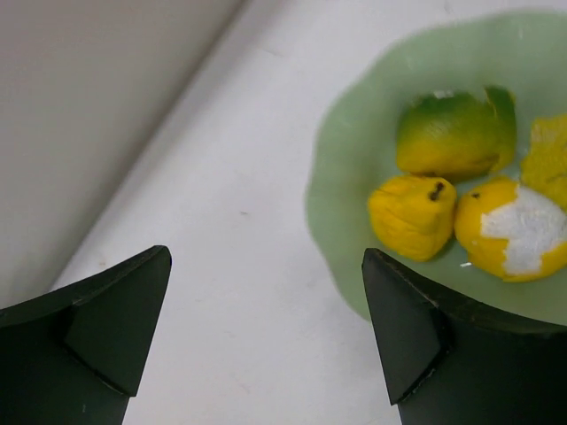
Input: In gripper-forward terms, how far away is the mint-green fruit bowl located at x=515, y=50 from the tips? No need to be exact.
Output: approx. 14 cm
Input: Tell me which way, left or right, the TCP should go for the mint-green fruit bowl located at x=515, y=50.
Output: right
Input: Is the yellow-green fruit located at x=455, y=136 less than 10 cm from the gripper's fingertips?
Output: no
